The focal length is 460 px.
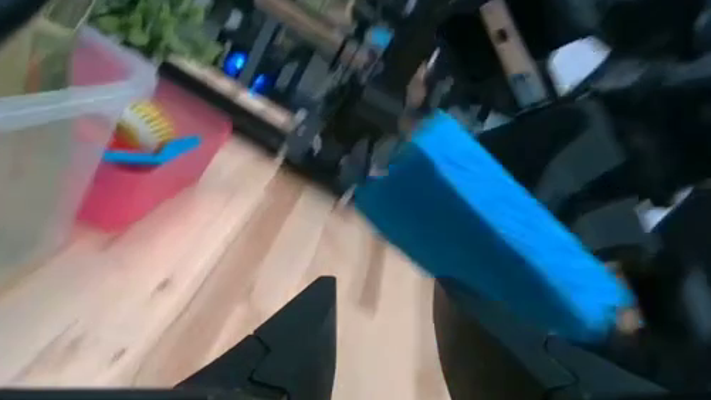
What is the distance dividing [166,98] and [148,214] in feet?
0.48

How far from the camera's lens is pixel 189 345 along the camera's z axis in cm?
32.6

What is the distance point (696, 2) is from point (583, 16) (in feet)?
0.18

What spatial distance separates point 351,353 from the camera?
40.9 cm

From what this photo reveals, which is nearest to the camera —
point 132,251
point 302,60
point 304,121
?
point 132,251

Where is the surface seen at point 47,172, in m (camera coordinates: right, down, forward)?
(-0.178, -0.016, 0.260)

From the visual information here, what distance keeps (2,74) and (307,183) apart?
42.4cm

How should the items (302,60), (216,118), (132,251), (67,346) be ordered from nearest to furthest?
(67,346) < (132,251) < (216,118) < (302,60)

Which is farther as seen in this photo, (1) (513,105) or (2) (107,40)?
(2) (107,40)

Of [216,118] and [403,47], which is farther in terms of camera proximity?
[403,47]

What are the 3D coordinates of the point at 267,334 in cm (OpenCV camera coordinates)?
(-1.4, 2.2, 7.3)

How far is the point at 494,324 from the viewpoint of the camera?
0.08 meters

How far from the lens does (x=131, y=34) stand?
0.48 m

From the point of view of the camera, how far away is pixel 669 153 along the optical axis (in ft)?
0.65

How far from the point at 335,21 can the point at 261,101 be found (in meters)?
1.34

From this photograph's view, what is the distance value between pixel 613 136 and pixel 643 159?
1.8 cm

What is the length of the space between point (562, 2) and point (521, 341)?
17.0cm

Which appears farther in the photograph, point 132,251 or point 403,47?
point 403,47

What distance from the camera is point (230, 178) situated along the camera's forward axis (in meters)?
0.54

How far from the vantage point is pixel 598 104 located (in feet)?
0.61

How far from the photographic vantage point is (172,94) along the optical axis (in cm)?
49.5

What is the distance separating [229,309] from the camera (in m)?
0.38

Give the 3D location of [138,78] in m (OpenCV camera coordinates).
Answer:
(-0.135, -0.075, 0.284)
